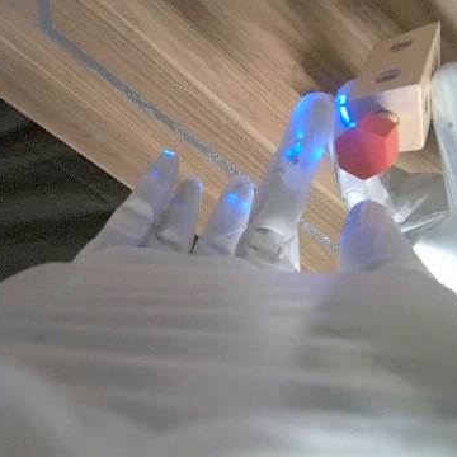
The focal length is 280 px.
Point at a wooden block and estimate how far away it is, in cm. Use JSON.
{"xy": [392, 83], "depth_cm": 12.6}
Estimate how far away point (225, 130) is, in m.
0.37
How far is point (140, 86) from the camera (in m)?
0.37
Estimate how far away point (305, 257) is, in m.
0.53
